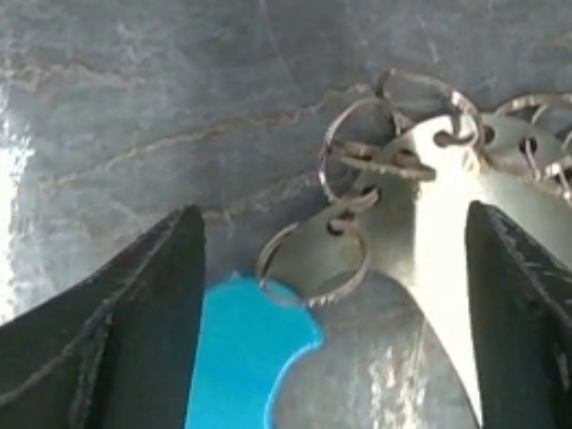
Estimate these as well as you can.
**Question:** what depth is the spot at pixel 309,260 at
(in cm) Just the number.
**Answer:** 18.1

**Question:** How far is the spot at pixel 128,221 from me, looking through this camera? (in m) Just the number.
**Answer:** 0.177

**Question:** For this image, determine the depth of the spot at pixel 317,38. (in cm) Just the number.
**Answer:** 17.3

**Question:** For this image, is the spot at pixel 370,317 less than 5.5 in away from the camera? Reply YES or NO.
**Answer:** NO

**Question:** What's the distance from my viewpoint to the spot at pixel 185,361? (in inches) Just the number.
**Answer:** 5.3

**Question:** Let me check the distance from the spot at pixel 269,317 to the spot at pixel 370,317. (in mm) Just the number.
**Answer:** 22

